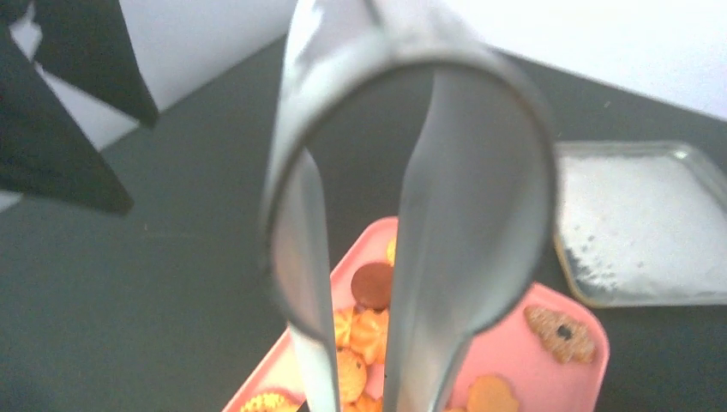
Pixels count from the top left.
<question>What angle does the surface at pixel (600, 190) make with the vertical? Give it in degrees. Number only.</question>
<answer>89</answer>
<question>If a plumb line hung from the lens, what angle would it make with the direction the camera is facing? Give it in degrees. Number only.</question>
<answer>38</answer>
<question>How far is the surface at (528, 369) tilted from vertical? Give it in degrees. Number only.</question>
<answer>89</answer>
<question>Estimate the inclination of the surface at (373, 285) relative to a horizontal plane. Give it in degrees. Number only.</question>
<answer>3</answer>
